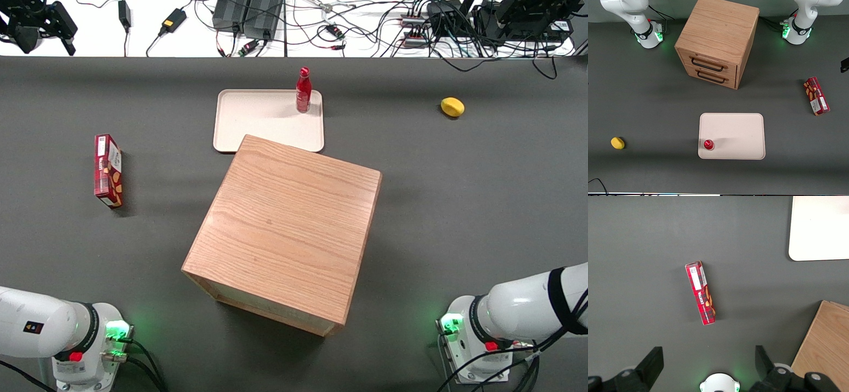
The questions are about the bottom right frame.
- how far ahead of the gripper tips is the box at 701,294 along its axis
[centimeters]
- About 37.2 centimeters.
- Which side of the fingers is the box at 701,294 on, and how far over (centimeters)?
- Left 4.8 centimeters.
